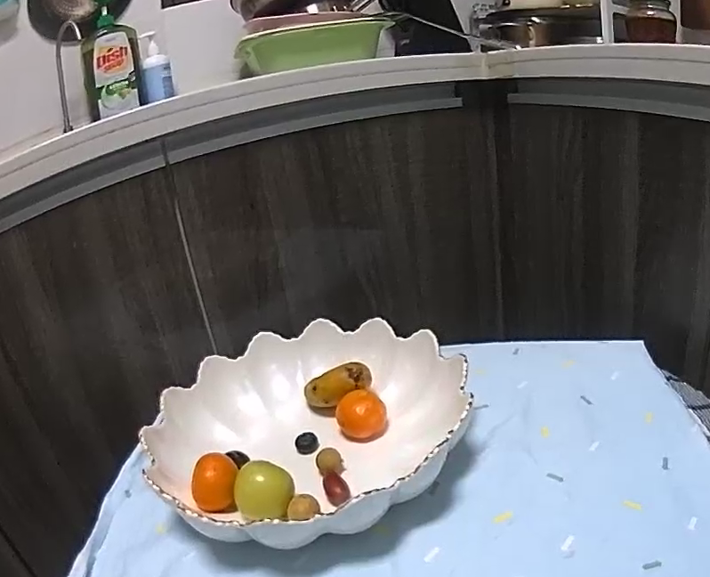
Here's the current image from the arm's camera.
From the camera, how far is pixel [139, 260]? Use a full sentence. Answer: Pixel [139, 260] sits 0.623 m from the camera.
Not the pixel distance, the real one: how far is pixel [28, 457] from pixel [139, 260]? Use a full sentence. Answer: Measured in 3D, the distance from pixel [28, 457] to pixel [139, 260] is 0.291 m.
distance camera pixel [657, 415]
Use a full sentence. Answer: The camera's distance to pixel [657, 415] comes out to 0.426 m.
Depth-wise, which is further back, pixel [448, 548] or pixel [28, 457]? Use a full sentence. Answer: When pixel [448, 548] and pixel [28, 457] are compared by camera distance, the farther is pixel [28, 457].
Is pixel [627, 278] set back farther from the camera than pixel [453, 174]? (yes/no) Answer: no
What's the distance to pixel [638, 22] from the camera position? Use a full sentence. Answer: Pixel [638, 22] appears at a camera distance of 0.889 m.
